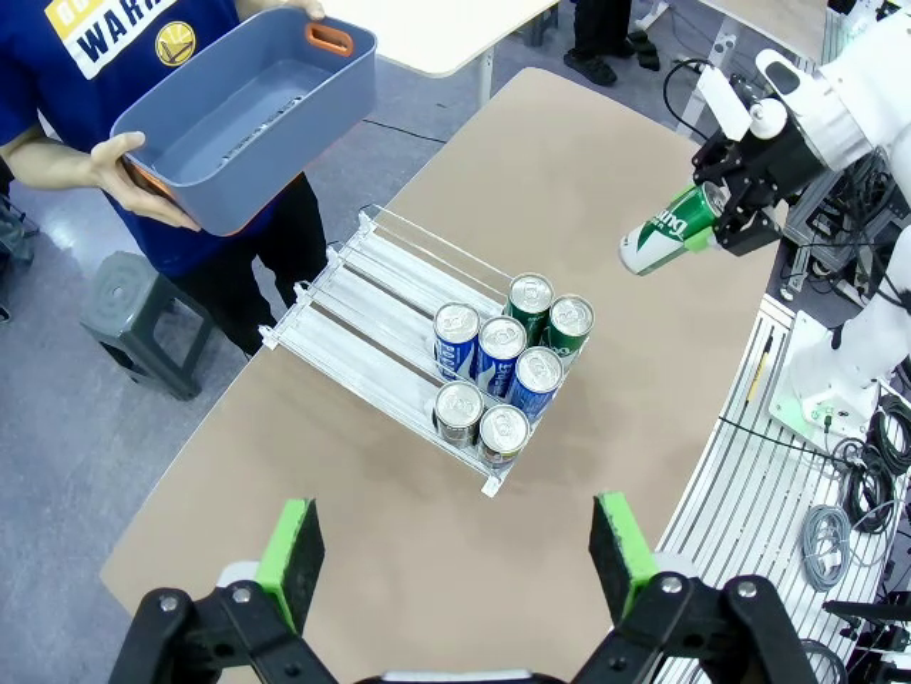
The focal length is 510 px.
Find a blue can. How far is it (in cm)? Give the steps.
Position in the image: (457, 321)
Opposite edges: (436, 341), (476, 341)
Apparent size = 476 - 436 = 40 px
Physical size: about 4.3 cm
Distance = focal length * physical size / apparent size = 510 * 4.3 / 40 = 54.8 cm
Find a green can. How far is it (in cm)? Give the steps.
Position in the image: (530, 288)
Opposite edges: (507, 303), (547, 314)
Apparent size = sqrt((547 - 507)^2 + (314 - 303)^2) = 41 px
Physical size: about 4.6 cm
Distance = focal length * physical size / apparent size = 510 * 4.6 / 41 = 57.2 cm
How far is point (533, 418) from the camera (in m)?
0.623
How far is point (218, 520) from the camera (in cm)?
59.7
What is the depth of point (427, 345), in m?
0.691
